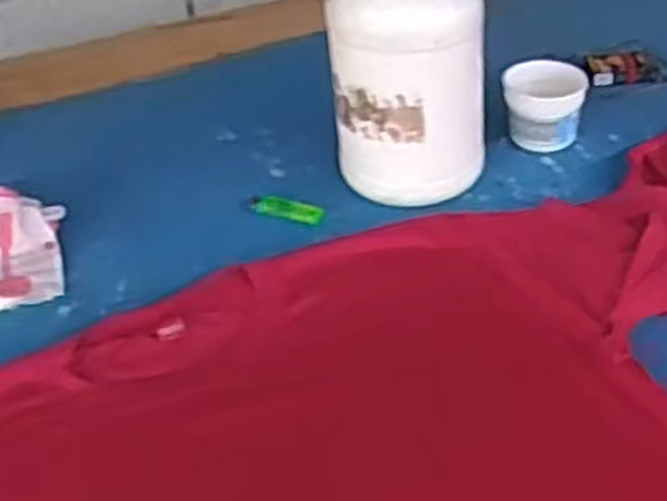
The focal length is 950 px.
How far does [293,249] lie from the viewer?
37.01 inches

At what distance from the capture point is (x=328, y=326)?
0.848 metres

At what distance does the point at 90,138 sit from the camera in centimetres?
113.2

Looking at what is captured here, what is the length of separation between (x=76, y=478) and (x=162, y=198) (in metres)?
0.373

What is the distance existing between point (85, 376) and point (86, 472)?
0.350ft

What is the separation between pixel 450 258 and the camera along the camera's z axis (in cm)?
88.3

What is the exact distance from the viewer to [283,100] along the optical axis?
117.4 cm

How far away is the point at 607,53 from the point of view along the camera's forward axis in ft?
3.825

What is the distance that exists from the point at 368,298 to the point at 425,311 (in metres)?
0.055

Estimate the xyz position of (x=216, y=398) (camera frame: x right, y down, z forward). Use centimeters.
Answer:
(-8.8, 11.8, 80.0)

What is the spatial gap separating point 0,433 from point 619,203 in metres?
0.590

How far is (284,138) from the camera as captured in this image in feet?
3.650

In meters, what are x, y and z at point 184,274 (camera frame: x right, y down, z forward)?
(-0.133, 0.022, 0.946)

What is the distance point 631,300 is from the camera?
2.610ft

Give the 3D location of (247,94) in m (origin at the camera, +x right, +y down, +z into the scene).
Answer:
(-0.096, -0.190, 1.190)

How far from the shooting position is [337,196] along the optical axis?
101.8cm

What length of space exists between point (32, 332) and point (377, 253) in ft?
1.013

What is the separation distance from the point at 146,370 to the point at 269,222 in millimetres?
230
